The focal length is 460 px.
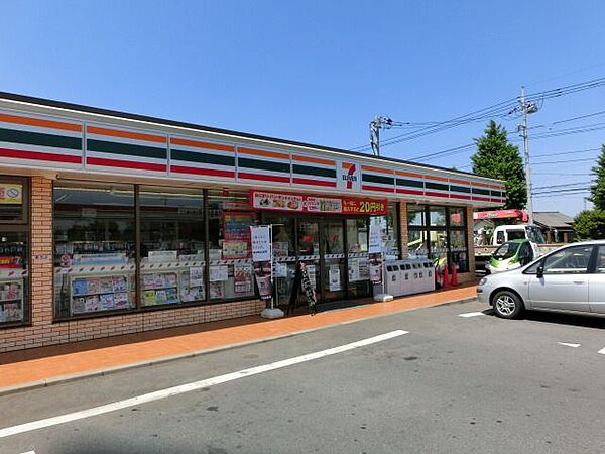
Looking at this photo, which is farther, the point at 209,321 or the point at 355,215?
the point at 355,215

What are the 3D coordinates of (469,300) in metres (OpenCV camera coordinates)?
(4.65, 2.04, 12.92)

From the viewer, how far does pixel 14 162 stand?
724 cm

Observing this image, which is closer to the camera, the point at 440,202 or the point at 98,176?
the point at 98,176

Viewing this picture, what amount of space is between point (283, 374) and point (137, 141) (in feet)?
16.6

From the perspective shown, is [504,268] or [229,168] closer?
[229,168]

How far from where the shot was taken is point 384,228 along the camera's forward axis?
14.7 metres

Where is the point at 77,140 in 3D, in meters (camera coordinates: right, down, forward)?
(-3.84, -1.47, 7.89)

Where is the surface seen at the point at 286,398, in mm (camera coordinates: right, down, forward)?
(-182, 1990, 5398)

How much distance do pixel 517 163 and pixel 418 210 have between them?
2214 centimetres

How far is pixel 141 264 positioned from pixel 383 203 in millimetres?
7482

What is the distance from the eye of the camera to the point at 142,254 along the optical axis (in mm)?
9625

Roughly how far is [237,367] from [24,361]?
11.3ft

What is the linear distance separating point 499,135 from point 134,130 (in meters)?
32.6

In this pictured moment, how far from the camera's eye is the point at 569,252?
9266 millimetres

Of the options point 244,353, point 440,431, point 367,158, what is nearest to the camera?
point 440,431

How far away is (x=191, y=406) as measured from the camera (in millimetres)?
5227

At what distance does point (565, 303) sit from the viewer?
356 inches

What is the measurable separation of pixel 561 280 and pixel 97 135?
9.13 m

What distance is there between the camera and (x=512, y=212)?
2622cm

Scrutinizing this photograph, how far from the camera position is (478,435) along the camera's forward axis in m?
4.20

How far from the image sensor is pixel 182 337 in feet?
29.0

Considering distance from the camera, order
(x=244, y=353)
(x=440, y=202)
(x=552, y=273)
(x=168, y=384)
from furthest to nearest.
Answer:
(x=440, y=202) > (x=552, y=273) > (x=244, y=353) > (x=168, y=384)
